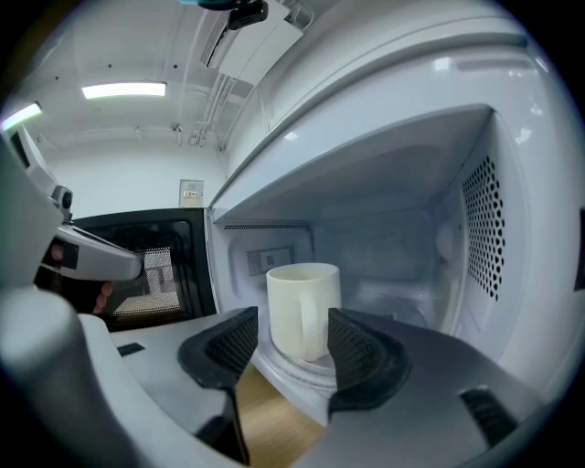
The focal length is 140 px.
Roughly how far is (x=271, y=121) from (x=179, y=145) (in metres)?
2.184

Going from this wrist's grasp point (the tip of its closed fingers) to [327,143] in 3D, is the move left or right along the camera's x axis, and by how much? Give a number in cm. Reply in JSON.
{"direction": "right", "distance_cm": 2.2}

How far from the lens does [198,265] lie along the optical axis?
7.67 inches

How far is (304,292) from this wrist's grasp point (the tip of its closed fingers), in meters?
0.020

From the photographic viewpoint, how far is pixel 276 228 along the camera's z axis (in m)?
0.306

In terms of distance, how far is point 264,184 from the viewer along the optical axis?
0.088 meters

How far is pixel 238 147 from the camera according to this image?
80.15 inches

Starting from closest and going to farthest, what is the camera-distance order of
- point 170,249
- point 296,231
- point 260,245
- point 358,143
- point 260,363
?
point 358,143, point 260,363, point 170,249, point 260,245, point 296,231

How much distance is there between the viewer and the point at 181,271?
0.187m

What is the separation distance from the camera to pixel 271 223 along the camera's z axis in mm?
293

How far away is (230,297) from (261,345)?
96 millimetres

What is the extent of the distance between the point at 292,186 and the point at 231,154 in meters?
2.977

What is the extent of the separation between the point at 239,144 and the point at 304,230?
240.3 cm

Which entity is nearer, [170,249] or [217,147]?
[170,249]

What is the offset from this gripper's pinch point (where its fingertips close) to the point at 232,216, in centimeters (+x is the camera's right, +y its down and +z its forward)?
(-7.2, -8.3, 6.9)

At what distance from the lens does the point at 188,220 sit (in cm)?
18.8

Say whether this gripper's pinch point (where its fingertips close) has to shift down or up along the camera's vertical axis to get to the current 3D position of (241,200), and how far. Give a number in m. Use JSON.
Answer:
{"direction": "up", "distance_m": 0.086}

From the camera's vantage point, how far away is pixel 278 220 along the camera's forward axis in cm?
30.0

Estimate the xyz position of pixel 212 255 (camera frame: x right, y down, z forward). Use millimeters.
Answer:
(-126, 27, 201)

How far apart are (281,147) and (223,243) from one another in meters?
0.183

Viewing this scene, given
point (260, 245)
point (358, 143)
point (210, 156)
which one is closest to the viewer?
point (358, 143)

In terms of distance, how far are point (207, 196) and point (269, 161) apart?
2941 millimetres

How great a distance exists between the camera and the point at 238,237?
0.770 ft

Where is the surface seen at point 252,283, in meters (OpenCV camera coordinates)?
(-0.077, 0.090, 0.259)

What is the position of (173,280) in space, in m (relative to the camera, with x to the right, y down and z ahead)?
(-0.197, 0.070, 0.183)

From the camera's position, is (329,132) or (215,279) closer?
(329,132)

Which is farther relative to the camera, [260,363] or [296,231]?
[296,231]
